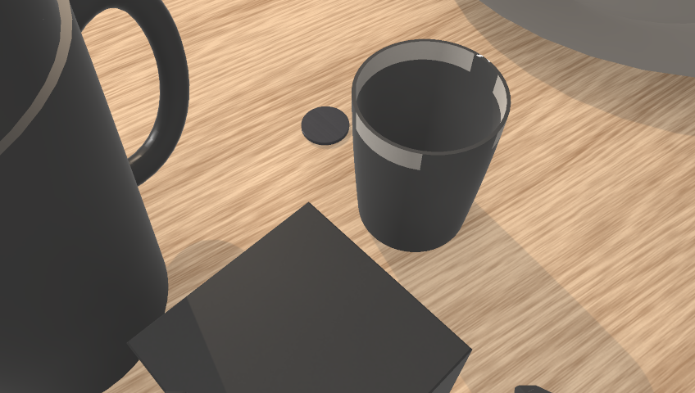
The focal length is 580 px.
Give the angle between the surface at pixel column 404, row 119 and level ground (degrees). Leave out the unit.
87

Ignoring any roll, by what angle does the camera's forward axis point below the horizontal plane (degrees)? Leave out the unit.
56

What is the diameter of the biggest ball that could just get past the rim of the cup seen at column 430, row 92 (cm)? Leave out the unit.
4.6

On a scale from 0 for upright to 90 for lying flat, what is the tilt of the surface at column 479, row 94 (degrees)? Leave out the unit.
2

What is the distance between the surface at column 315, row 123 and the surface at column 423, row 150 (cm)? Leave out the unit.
4.9

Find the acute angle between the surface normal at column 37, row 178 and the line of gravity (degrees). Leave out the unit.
86

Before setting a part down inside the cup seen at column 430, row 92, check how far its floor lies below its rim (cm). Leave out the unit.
5.8

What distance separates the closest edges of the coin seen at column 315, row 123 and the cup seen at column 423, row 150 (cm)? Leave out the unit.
2.2

